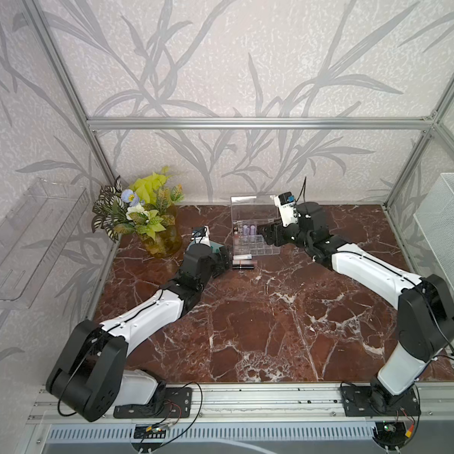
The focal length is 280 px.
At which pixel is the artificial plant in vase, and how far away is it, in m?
(146, 208), 0.905 m
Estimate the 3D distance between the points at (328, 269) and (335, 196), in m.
0.674
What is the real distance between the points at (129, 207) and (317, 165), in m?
0.733
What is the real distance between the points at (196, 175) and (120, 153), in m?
0.299
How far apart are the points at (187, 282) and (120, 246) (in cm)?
54.9
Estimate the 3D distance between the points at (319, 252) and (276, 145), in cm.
55.1
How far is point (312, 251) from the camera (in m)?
0.670
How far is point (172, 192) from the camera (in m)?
0.924
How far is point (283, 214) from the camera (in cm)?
78.5
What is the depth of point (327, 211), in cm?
121.3
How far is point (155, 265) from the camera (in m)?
1.049
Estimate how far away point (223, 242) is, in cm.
109.8
